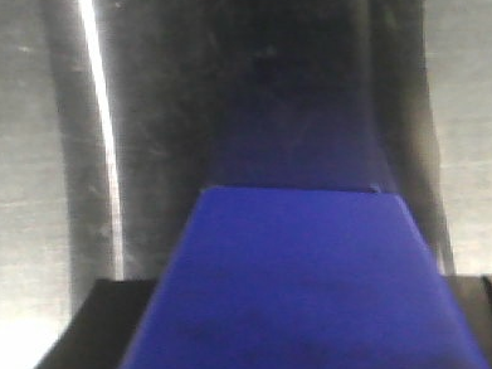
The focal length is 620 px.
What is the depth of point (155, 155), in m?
0.134
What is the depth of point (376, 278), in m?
0.082
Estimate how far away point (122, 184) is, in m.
0.136
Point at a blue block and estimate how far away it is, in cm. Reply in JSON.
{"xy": [303, 343], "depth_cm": 6.7}
